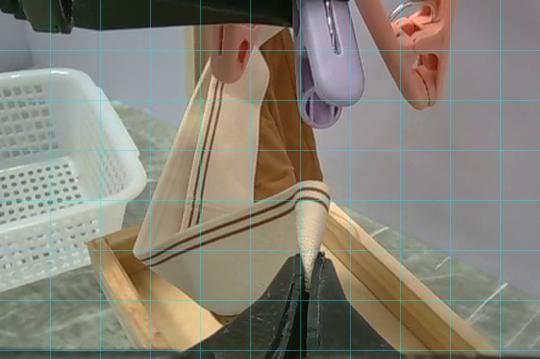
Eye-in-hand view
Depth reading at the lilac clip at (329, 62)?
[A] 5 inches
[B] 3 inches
A
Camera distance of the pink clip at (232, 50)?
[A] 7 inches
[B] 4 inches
A
